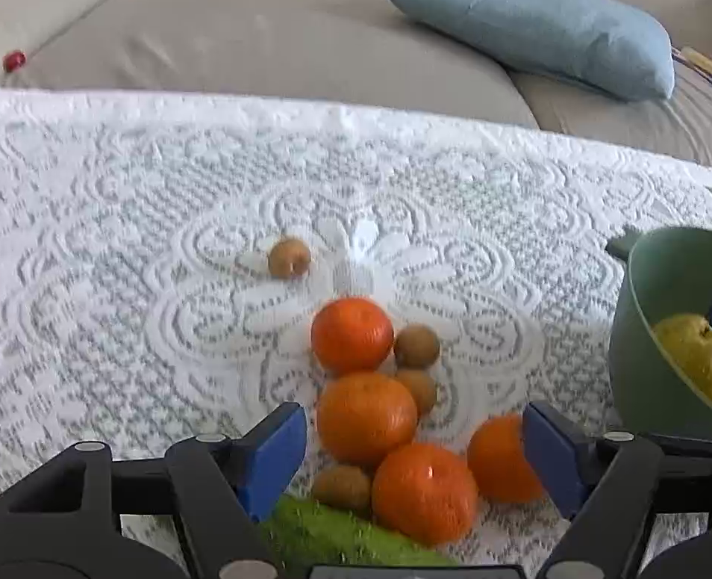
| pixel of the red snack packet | red snack packet not visible |
| which nearer the green bowl vs the surface at [413, 234] | the green bowl |
| beige sofa in frame | yes |
| pixel of the blue cushion | [537, 28] |
| pixel of the green vegetable | [351, 539] |
| the surface at [54, 386] distance from viewpoint | 0.268 m |
